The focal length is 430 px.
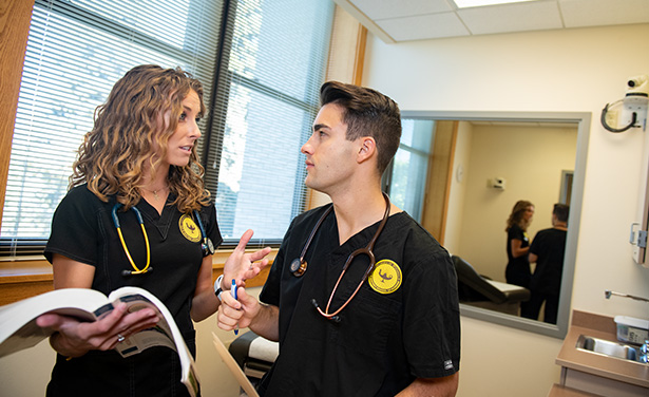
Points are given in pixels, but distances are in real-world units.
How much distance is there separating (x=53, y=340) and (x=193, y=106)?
0.79 meters

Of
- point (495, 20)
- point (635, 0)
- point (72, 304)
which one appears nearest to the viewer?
point (72, 304)

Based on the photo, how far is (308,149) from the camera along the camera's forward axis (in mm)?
1384

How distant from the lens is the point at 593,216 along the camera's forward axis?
2.80m

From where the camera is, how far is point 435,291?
1.11 metres

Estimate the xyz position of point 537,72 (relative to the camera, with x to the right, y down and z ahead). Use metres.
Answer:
(1.50, -0.89, 3.03)

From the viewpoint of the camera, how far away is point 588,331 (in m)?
2.71

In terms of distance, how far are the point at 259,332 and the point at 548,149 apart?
2.65m

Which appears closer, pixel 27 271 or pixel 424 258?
pixel 424 258

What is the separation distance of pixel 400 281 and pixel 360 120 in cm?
53

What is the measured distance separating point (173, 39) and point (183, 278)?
165 cm

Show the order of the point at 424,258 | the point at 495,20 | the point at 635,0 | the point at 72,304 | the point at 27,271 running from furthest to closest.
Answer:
1. the point at 495,20
2. the point at 635,0
3. the point at 27,271
4. the point at 424,258
5. the point at 72,304

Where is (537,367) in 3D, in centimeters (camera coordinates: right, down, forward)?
(142, 113, 287)

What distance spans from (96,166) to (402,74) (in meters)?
2.78

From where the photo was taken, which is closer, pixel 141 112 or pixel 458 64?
pixel 141 112

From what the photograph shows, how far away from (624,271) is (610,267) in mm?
74

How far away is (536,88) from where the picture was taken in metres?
3.03

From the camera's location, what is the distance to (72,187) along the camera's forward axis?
1290mm

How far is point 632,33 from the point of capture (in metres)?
2.75

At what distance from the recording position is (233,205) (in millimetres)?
2928

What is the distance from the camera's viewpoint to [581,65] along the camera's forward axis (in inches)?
114

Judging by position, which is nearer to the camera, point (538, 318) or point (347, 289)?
point (347, 289)

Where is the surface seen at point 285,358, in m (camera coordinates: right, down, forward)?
(-0.11, 0.45, 1.21)
